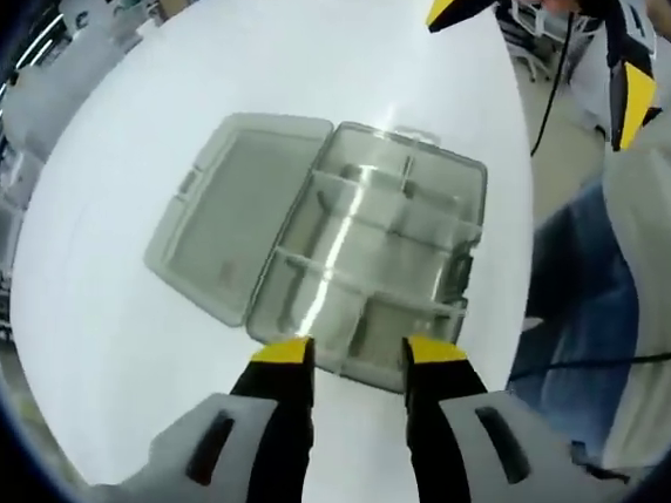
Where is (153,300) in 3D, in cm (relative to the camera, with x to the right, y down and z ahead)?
(-17.6, 5.1, 18.9)

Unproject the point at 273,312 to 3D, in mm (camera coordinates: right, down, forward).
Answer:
(-41, 40, 158)

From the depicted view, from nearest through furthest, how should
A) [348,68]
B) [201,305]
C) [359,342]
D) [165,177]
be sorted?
[201,305] → [359,342] → [165,177] → [348,68]

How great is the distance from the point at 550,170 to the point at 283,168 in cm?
160.5

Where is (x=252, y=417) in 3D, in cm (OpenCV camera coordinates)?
(-2.4, 4.7, 5.6)

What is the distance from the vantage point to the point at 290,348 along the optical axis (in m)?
0.098

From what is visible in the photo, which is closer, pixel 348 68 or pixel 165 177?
pixel 165 177

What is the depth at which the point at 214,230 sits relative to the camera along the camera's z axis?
0.185 meters

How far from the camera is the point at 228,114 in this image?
242 mm

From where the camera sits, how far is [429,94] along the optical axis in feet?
0.763

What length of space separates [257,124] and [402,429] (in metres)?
0.286

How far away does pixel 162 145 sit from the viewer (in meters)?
0.241

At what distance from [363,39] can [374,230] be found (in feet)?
1.028

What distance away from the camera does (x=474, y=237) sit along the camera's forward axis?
14.1cm

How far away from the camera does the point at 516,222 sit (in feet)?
0.610

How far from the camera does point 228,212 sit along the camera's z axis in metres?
0.189

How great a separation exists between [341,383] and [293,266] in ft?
0.305

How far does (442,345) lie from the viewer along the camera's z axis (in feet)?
0.302

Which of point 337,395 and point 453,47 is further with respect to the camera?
point 453,47

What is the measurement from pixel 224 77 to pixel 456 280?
0.378m

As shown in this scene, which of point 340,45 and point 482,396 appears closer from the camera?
point 482,396

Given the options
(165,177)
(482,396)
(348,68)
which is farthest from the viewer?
(348,68)

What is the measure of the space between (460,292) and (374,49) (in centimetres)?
33.4
